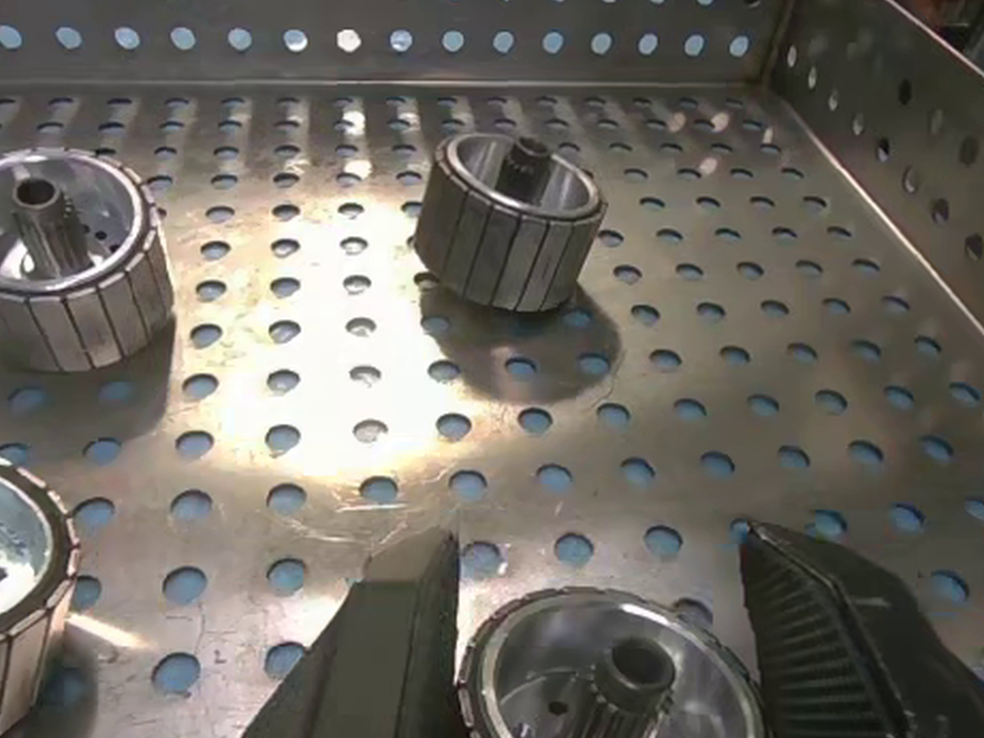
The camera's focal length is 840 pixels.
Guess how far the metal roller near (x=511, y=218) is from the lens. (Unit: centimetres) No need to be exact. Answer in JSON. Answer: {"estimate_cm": 16}
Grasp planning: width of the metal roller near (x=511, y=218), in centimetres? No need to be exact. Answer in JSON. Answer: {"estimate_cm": 3}
